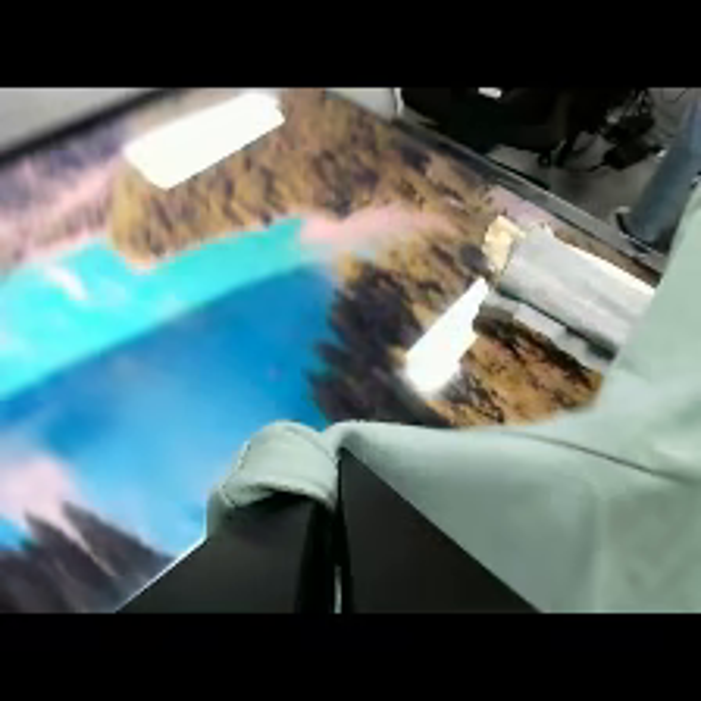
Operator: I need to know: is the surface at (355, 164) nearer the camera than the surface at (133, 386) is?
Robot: no
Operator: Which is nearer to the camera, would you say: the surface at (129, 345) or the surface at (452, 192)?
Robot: the surface at (129, 345)
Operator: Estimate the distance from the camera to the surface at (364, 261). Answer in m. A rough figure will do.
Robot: 1.03 m
